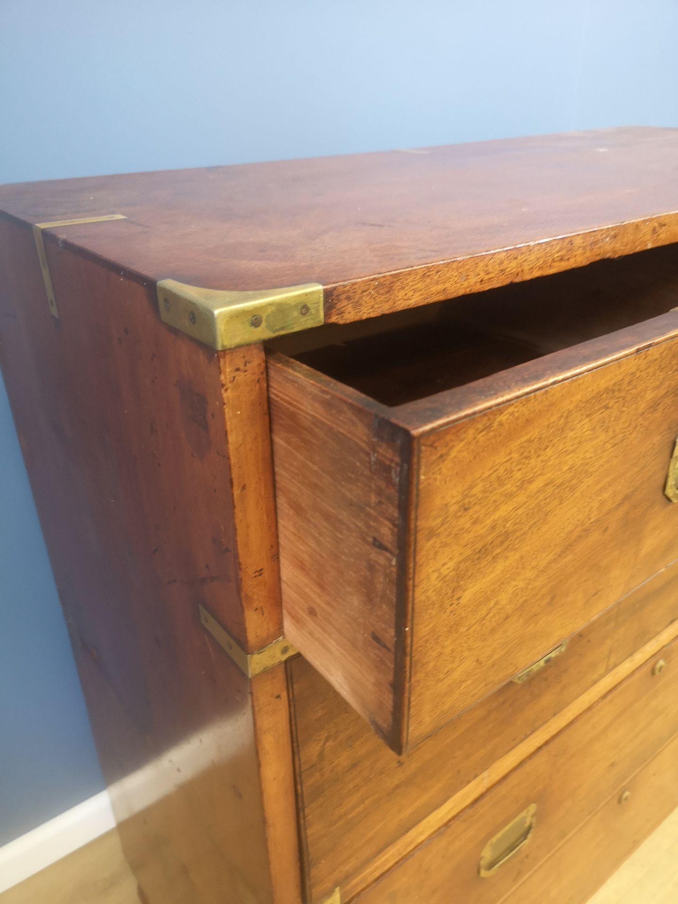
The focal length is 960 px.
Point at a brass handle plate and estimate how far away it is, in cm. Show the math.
Pixel: (507, 842)
Opposite edges: (479, 874), (536, 804)
Span in pixels = sqrt((536 - 479)^2 + (874 - 804)^2) = 90 px
Real span: about 8.0 cm
Depth = focal length * real span / span in pixels = 960 * 8.0 / 90 = 85.3 cm
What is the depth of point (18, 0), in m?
0.766
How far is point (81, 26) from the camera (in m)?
0.800
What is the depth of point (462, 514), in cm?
43.8
